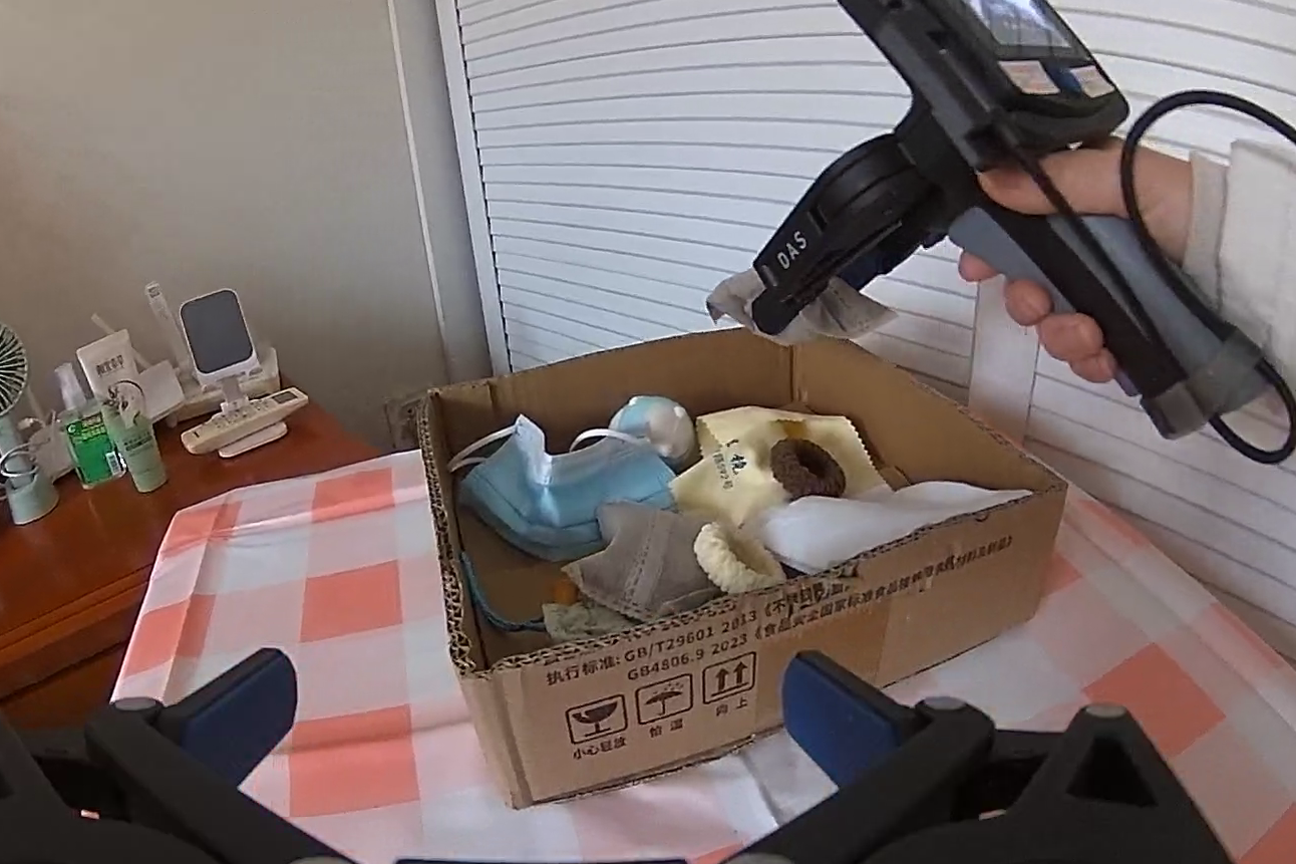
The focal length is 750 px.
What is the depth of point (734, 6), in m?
0.54
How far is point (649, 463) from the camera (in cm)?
38.7
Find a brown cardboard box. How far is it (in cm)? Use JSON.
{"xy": [897, 609], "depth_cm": 25.5}
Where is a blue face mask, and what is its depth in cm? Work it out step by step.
Position in the image: (535, 496)
Endpoints: (488, 524), (634, 438)
Size in the image = √((634 - 488)² + (524 - 438)²) = 169 px
True size ≈ 8.7 cm
Depth = focal length × true size / size in the image = 750 × 8.7 / 169 = 38.6 cm
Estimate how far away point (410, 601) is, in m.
0.39
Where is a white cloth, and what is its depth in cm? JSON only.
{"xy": [813, 532], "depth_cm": 31.8}
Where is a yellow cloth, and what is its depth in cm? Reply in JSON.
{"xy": [729, 482], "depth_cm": 38.0}
